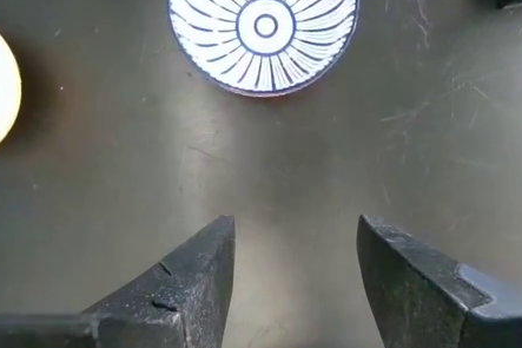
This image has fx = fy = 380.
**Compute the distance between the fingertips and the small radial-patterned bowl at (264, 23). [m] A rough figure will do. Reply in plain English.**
The small radial-patterned bowl at (264, 23) is located 0.22m from the end effector's fingertips.

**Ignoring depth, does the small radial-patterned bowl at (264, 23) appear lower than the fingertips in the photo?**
No.

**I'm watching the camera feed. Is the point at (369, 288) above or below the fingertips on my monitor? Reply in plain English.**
The point at (369, 288) appears below the fingertips in the image.

